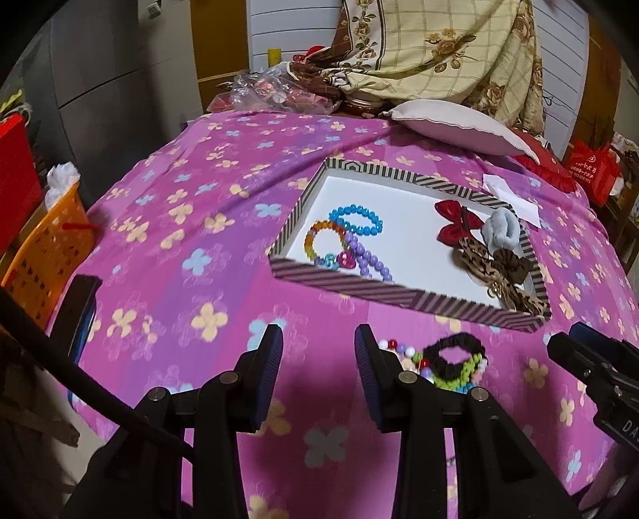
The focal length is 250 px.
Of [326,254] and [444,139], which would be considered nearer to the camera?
[326,254]

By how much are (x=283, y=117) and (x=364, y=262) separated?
629 mm

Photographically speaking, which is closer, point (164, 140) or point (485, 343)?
point (485, 343)

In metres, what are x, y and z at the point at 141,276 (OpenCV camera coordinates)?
(-0.233, 0.012, 0.259)

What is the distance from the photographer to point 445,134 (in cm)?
47.3

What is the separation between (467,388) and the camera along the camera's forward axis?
0.568 ft

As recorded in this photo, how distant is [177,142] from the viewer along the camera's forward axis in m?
0.554

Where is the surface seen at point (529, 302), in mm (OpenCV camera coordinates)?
(228, 38, 192)

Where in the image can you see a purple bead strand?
[369,260]

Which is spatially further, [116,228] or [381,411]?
[116,228]

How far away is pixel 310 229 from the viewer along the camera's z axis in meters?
0.303

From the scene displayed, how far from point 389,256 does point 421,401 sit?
0.766 ft

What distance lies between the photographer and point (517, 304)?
21.2 centimetres

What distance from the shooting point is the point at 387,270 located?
261 millimetres

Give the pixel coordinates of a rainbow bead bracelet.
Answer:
[323, 240]

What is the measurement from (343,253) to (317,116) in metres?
0.599

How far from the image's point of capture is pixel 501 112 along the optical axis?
0.675 meters

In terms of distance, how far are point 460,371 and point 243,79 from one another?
951 mm

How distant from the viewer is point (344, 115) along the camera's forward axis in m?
0.786
